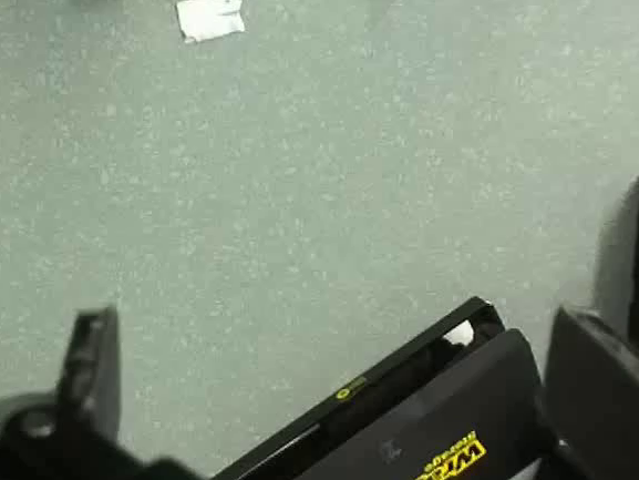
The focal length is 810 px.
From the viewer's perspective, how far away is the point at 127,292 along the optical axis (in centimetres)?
55.5

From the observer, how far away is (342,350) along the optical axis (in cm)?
64.0

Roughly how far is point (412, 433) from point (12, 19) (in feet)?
1.328

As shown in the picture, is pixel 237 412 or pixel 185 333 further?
pixel 237 412

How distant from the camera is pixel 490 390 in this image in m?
0.642

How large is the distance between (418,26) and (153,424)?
34.2 centimetres

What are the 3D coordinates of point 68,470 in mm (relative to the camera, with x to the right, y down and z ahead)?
(-32, 30, 100)

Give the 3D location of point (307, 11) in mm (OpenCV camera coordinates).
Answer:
(-9, -148, 534)

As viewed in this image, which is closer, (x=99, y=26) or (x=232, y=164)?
(x=99, y=26)

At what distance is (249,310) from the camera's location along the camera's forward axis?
1.961 ft

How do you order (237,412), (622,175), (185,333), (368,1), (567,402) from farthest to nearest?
(622,175)
(237,412)
(185,333)
(368,1)
(567,402)

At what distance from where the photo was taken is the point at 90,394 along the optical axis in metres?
0.122

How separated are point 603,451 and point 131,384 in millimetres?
476

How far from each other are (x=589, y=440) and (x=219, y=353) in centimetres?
46.5

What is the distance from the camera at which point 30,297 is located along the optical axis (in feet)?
1.735

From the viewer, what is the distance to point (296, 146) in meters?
0.565

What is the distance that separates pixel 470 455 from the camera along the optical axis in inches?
25.74

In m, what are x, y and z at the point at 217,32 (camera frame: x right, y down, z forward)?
(-0.065, -0.133, 0.516)

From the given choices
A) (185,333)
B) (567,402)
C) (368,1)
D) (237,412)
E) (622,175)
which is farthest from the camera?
(622,175)

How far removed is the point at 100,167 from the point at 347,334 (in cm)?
23.5

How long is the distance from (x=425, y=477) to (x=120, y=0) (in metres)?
0.415

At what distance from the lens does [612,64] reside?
63.7 centimetres

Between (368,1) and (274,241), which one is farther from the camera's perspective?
(274,241)
